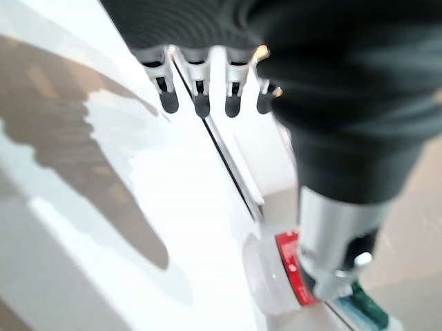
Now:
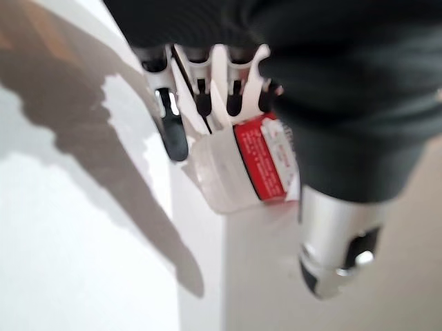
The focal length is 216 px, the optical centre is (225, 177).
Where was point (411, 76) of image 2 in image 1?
on the gripper
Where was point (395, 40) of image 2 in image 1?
on the gripper
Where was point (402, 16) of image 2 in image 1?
on the gripper
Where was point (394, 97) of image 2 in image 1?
on the gripper
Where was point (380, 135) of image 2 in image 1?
on the gripper
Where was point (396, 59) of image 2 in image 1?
on the gripper
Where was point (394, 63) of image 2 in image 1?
on the gripper
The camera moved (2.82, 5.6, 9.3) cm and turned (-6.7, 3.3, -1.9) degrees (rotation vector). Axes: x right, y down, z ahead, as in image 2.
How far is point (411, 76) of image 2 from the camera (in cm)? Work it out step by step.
Same point in image 1: it moves with the camera, so can't triangulate
Estimated depth ≈ 4.4 cm
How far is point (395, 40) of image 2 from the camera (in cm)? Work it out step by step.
Same point in image 1: it moves with the camera, so can't triangulate
Estimated depth ≈ 4.1 cm
